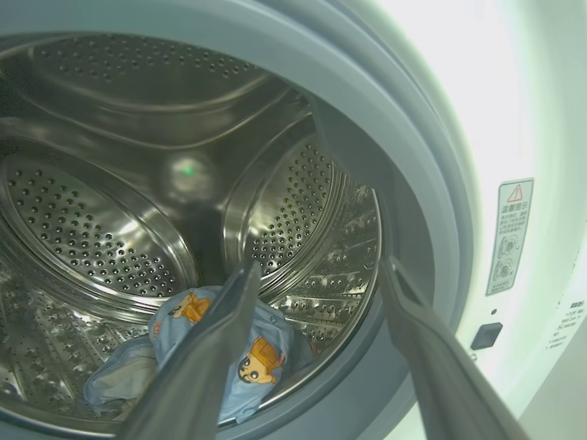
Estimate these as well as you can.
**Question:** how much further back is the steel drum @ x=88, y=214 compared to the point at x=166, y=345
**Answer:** 0.086 m

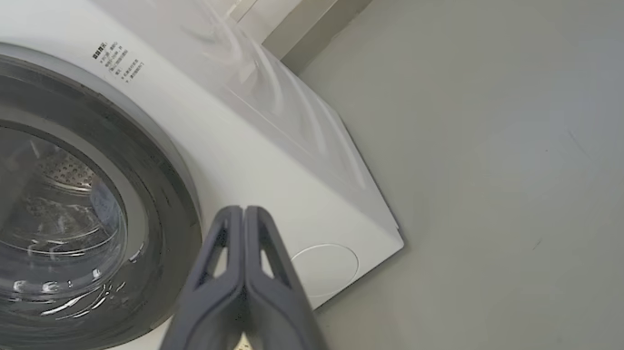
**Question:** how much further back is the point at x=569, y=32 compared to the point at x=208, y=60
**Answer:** 0.146 m

